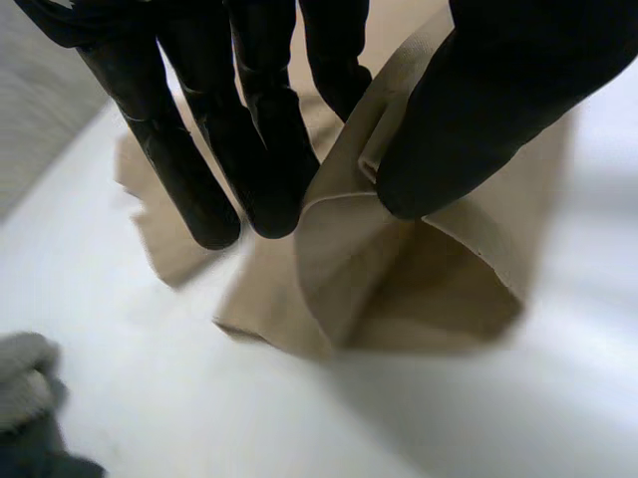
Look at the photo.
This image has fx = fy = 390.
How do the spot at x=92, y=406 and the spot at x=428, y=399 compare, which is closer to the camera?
the spot at x=428, y=399
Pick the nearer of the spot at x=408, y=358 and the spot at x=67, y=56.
the spot at x=408, y=358
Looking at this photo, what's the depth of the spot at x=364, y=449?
19.4 cm
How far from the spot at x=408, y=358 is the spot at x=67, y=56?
75.8 cm
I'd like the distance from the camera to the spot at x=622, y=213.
19.8 cm
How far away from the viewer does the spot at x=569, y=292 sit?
19.0 cm
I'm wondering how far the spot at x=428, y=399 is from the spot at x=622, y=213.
13.7 cm
